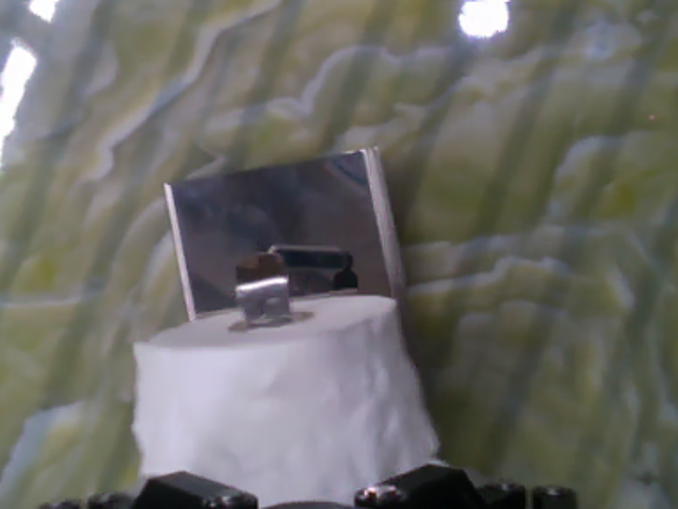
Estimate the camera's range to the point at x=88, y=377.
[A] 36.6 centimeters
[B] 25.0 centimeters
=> [A]
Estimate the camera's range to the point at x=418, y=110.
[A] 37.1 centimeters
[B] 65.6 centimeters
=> [A]
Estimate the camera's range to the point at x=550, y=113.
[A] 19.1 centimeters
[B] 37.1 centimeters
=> [B]
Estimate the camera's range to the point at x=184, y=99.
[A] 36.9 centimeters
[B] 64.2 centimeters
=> [A]
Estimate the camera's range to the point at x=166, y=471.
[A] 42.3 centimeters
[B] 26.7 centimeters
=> [B]
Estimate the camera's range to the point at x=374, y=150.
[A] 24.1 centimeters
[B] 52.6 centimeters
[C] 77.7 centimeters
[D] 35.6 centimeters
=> [D]
